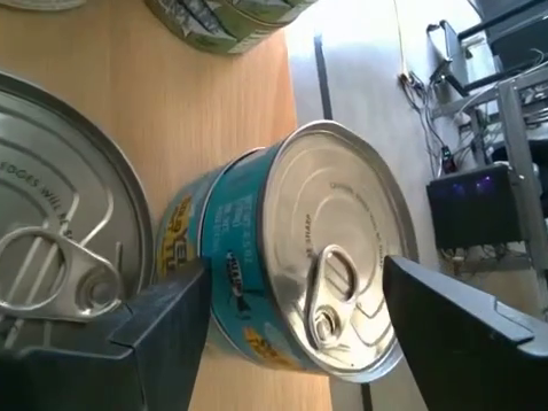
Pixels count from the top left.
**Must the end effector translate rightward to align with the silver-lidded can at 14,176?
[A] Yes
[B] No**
B

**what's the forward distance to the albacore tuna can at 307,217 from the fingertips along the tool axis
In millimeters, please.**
8 millimeters

